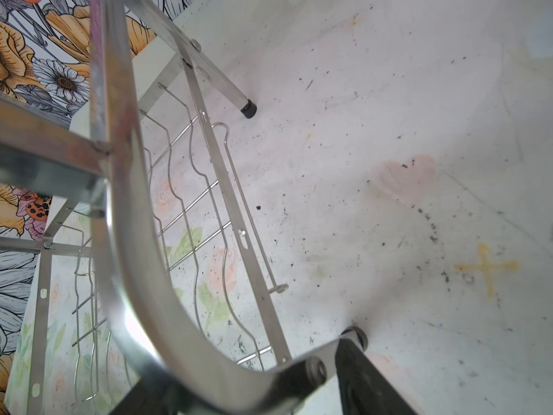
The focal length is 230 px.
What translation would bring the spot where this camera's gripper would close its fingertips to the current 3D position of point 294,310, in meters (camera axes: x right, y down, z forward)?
(0.022, 0.022, 0.091)

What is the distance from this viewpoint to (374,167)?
179 millimetres

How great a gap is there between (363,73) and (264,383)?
0.218m

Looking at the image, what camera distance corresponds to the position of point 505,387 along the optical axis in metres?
0.120

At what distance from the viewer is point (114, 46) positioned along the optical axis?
0.086 meters

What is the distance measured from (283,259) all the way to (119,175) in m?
0.154

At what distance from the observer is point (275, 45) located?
268 millimetres

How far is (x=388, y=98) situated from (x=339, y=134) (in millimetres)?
41

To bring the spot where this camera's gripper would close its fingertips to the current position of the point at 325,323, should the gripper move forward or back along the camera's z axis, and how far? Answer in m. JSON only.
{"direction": "forward", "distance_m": 0.078}

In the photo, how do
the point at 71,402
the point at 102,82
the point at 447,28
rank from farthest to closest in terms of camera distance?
the point at 71,402 > the point at 447,28 > the point at 102,82

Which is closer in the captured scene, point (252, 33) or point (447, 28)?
point (447, 28)

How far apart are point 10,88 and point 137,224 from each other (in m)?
0.870

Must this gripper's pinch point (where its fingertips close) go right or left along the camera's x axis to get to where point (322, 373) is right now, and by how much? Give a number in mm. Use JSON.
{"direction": "right", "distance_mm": 26}

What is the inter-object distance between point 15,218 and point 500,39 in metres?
0.945

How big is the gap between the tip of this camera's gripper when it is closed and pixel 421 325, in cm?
10.8

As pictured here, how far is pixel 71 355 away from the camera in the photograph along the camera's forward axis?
0.350 m

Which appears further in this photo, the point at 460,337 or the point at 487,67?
the point at 487,67

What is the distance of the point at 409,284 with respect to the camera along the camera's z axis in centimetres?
15.0

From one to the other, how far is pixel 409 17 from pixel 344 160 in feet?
0.374

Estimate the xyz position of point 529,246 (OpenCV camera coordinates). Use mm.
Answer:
(131, 19, 130)

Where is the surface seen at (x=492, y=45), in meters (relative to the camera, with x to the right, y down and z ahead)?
(0.135, -0.095, 0.162)

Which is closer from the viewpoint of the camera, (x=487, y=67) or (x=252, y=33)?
(x=487, y=67)

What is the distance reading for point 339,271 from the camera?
0.173 m

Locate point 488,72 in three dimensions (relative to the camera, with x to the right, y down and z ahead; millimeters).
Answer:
(131, -78, 159)

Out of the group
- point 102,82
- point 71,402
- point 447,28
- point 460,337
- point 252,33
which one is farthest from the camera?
point 71,402

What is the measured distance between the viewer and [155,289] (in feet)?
0.175

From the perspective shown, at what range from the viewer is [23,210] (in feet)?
1.936
